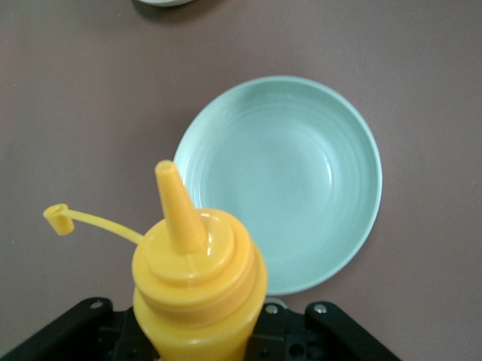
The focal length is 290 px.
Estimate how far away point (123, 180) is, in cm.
35.8
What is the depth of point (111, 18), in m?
0.416
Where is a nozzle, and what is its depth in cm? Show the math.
Position in the image: (188, 233)
Opposite edges: (155, 167), (195, 250)
Size in the image = sqrt((195 - 155)**2 + (250 - 167)**2) = 92 px
Real size ~ 2.9 cm
Distance from the camera = focal length * real size / size in the image = 290 * 2.9 / 92 = 9.1 cm
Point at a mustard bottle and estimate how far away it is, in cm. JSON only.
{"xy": [199, 276], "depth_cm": 8.8}
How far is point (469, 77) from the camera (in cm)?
24.3
